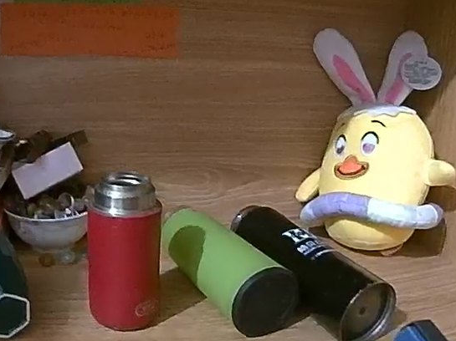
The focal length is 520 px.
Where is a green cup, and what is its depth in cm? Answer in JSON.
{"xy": [228, 271], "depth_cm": 43.5}
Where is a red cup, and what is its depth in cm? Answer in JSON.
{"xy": [125, 254], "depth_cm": 40.9}
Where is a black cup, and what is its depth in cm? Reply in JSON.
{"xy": [314, 275], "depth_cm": 43.6}
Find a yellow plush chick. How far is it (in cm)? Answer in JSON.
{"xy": [381, 183], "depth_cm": 54.7}
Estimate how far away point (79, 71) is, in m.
0.593
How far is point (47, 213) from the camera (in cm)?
53.3
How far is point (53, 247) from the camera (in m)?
0.546
